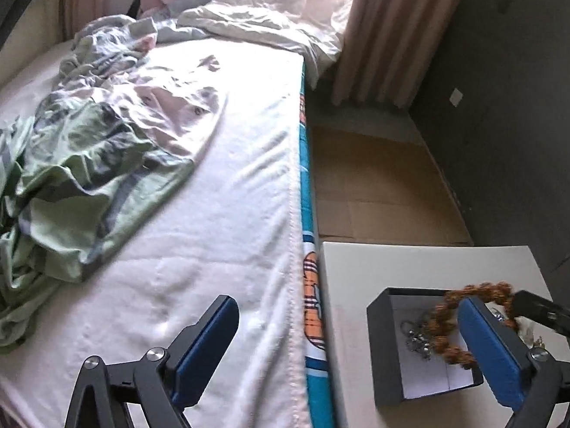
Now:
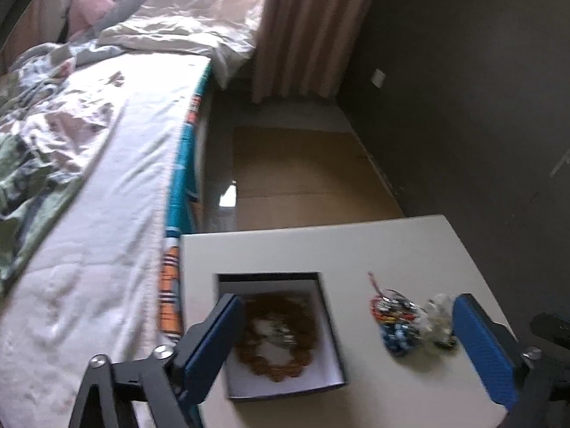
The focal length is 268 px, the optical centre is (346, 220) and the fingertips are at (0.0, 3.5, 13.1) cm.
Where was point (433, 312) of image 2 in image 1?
[522, 331]
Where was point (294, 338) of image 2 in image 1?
[430, 347]
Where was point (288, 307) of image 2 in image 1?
[426, 319]
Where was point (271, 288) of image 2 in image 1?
[424, 302]
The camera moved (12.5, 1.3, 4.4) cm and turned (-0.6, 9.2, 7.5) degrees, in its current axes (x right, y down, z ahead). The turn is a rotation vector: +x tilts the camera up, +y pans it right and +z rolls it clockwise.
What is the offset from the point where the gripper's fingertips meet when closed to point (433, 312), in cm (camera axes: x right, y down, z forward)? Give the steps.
Match in image 1: (522, 331)
Lens distortion: too large to triangulate
Depth ≈ 32.5 cm
Right of the camera ≈ 11.4 cm
Down from the camera ≈ 12.1 cm
Offset = (right, down, depth) - fingertips = (11.4, 12.1, 32.5) - (0.0, 3.5, 13.1) = (11.4, 8.6, 19.4) cm
Between the fingers? no
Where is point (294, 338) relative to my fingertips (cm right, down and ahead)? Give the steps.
Match in image 1: (430, 347)
Lens distortion: too large to triangulate
Depth ≈ 25.1 cm
Right of the camera ≈ -5.3 cm
Down from the camera ≈ 12.1 cm
Offset = (right, down, depth) - fingertips = (-5.3, 12.1, 25.1) - (0.0, 3.5, 13.1) = (-5.3, 8.6, 12.0) cm
Between the fingers? no
